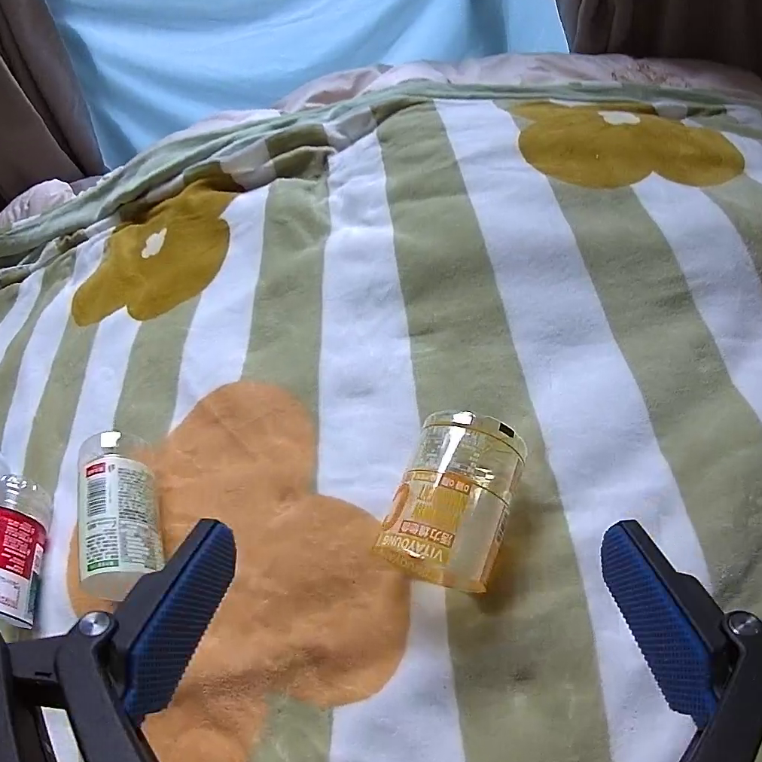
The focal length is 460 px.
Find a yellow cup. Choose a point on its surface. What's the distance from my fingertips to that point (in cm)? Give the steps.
Where the fingertips would meet: pixel (418, 525), depth ≈ 12.9 cm
Yellow cup: pixel (452, 500), depth ≈ 21.1 cm
Ahead = object depth - fingertip depth = 21.1 - 12.9 = 8.2 cm
Right of the fingertips ≈ 1.7 cm
Down from the fingertips ≈ 1.1 cm
Total distance = √(ahead² + right² + down²) = √(8.2² + 1.7² + 1.1²) = 8.4 cm
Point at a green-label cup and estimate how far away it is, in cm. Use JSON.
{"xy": [116, 514], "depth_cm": 24.5}
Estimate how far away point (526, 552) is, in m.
0.240
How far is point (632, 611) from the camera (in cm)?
9.5
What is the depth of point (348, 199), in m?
0.449
